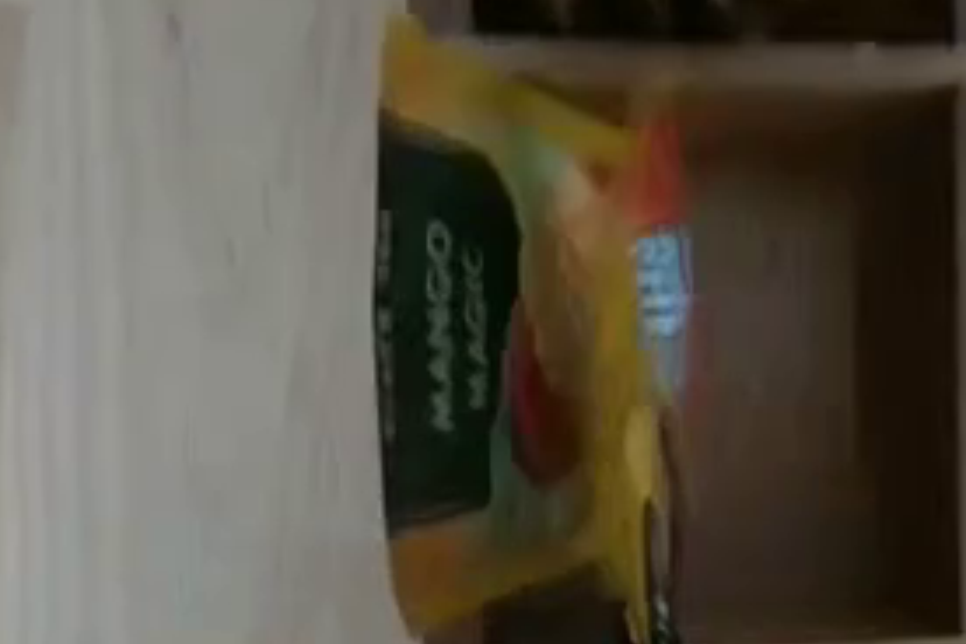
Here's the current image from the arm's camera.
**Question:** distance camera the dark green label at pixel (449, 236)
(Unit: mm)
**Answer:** 114 millimeters

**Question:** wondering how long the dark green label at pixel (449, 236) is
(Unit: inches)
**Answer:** 1.5 inches

